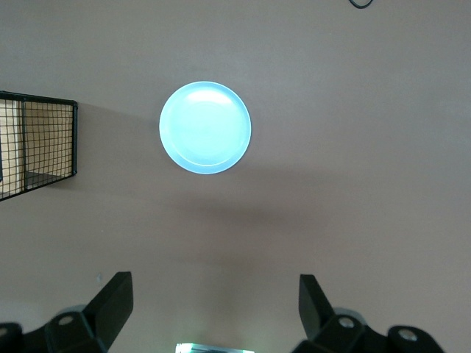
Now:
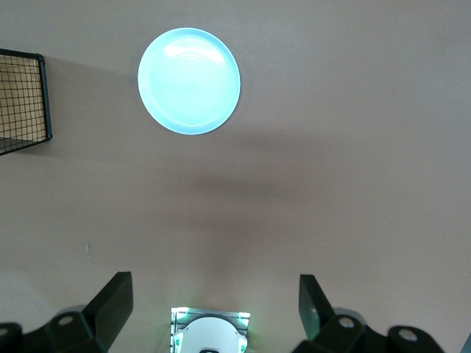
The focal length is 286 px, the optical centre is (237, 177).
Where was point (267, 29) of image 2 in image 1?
[275, 84]
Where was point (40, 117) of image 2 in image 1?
[69, 155]
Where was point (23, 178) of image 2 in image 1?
[45, 210]
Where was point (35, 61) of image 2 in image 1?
[70, 106]
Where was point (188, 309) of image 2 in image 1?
[193, 345]
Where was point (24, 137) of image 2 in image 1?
[54, 173]
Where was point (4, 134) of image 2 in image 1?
[36, 171]
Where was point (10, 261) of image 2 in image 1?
[23, 290]
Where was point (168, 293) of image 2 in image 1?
[174, 327]
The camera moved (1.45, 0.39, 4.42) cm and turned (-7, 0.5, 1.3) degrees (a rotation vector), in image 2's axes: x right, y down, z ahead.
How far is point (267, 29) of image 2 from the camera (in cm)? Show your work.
Match in image 1: (275, 84)
Lens distortion: small
Corrected for the turn = (275, 84) rotated by (7, -0.5, -1.3) degrees = (272, 43)
Parallax in y = 43 - 29 = 14 px
Pixels from centre = 43 - 177 = -134 px
Depth = (focal length · move down - pixels from centre · move ahead) / parallax = (286 · 0.39 - (-134) · 4.42) / 14 = (111.54 - (-592.28)) / 14 = 703.82 / 14 = 50.3 cm
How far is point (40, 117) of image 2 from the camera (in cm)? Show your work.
Match in image 1: (69, 155)
Lens distortion: small
Corrected for the turn = (69, 155) rotated by (7, -0.5, -1.3) degrees = (62, 123)
Parallax in x = 62 - 40 = 22 px
Pixels from centre = 62 - 237 = -175 px
Depth = (focal length · move right - pixels from centre · move ahead) / parallax = (286 · 1.45 - (-175) · 4.42) / 22 = (414.7 - (-773.5)) / 22 = 1188.2 / 22 = 54.0 cm
